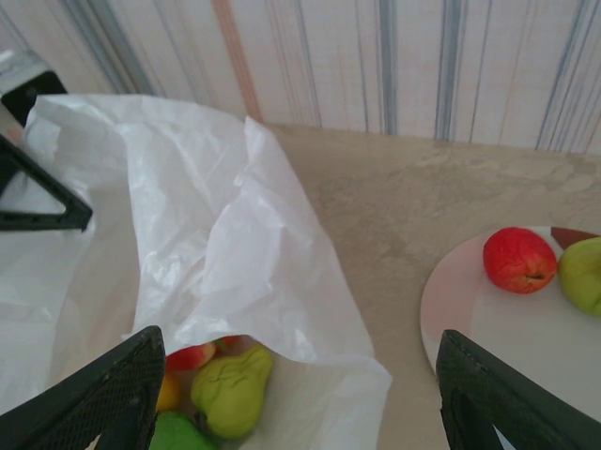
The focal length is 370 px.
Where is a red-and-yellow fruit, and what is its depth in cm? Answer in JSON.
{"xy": [192, 356], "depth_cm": 33.6}
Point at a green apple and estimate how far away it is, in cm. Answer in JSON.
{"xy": [582, 274], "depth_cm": 32.0}
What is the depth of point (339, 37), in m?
0.531
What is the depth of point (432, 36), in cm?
47.2
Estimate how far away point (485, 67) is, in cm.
46.9
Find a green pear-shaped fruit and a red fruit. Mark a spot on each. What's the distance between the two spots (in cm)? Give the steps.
Green pear-shaped fruit: at (230, 389), depth ≈ 31.4 cm
Red fruit: at (518, 260), depth ≈ 33.6 cm
Offset in the image plane ≈ 28.1 cm
Depth offset = 33.6 − 31.4 = 2.2 cm
Total distance = √(offset in the image plane² + depth offset²) = √(28.1² + 2.2²) = 28.2 cm
